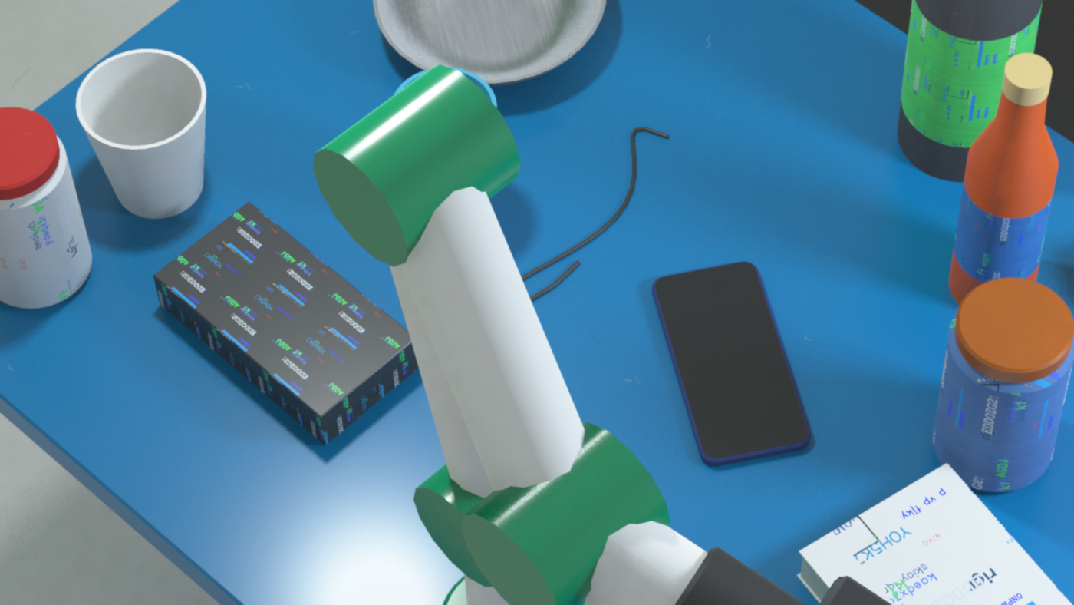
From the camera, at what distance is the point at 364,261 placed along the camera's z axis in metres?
2.040

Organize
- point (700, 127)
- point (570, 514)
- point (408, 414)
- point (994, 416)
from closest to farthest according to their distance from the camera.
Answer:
point (570, 514)
point (994, 416)
point (408, 414)
point (700, 127)

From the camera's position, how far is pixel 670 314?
6.546 ft

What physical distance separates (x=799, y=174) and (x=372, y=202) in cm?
66.1

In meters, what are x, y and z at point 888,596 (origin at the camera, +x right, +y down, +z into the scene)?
(0.226, 0.189, 1.832)

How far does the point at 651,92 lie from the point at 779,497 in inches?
14.29

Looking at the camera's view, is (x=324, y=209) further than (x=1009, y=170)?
Yes

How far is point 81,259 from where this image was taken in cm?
201.2

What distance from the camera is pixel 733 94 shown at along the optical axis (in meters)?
2.121

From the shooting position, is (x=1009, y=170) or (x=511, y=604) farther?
(x=1009, y=170)

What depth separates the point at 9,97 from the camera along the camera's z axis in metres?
3.004

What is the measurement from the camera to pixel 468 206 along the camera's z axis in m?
1.485

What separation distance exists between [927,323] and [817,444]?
12.9 cm

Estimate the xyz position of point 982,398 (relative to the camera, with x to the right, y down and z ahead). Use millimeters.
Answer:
(284, 62, 1825)

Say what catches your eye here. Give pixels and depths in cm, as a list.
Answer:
- phone [730, 364]: 196.9 cm
- bottle [1007, 184]: 187.9 cm

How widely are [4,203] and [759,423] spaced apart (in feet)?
1.741

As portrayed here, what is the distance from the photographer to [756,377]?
6.438 ft

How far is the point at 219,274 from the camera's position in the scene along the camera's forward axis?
1.992 m
